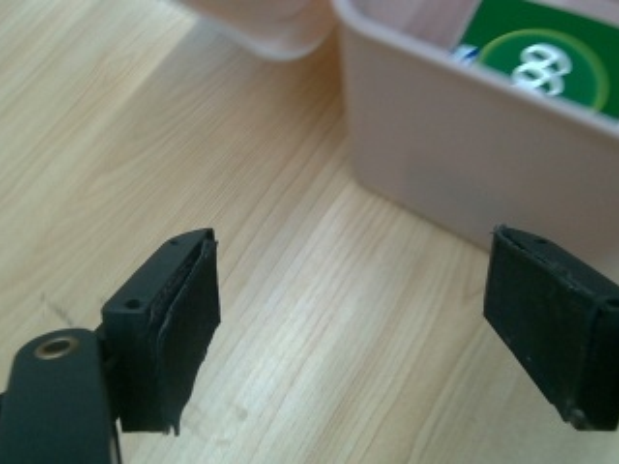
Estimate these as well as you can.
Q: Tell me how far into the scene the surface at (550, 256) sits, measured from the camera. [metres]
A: 0.08 metres
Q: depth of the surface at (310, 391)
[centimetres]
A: 21 centimetres
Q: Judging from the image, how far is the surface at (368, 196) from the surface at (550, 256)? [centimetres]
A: 17 centimetres
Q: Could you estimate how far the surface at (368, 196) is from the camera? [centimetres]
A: 25 centimetres
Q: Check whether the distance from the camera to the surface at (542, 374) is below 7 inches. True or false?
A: true
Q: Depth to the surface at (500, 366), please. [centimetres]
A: 21 centimetres
